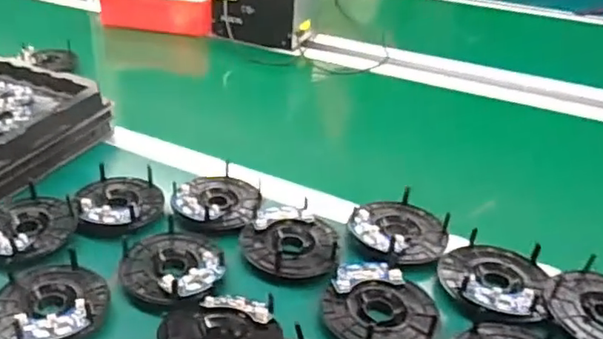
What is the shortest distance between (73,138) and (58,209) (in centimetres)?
16.1

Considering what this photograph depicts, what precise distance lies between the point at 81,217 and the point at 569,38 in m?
1.595

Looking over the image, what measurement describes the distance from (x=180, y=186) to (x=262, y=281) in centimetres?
16.2

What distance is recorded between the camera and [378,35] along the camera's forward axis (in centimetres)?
223.1

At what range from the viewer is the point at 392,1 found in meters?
2.151

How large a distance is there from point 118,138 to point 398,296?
18.43 inches

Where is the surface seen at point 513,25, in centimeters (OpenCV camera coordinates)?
(63.3, -43.6, 190.8)

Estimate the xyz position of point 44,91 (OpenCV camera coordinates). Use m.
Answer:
(-0.367, -0.112, 0.791)

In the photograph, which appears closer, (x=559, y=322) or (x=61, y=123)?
(x=559, y=322)

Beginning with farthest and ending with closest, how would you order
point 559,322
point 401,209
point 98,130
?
point 98,130 > point 401,209 > point 559,322

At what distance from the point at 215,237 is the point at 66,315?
0.581 feet

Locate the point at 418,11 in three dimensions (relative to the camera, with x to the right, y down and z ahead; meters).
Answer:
(0.391, -0.546, 2.124)

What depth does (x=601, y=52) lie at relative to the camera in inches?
67.10

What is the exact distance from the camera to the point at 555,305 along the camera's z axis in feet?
1.789

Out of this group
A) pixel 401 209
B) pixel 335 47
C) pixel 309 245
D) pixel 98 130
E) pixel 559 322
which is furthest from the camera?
pixel 335 47

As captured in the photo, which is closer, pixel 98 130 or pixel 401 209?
pixel 401 209

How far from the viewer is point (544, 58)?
1854 mm

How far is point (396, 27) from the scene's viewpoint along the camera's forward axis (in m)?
2.188

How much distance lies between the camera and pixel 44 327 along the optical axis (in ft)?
1.473

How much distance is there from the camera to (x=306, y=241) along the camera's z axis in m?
0.601

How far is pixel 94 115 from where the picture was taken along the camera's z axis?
75.1 centimetres

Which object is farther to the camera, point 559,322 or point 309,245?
point 309,245

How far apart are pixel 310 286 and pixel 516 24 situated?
157.5 cm
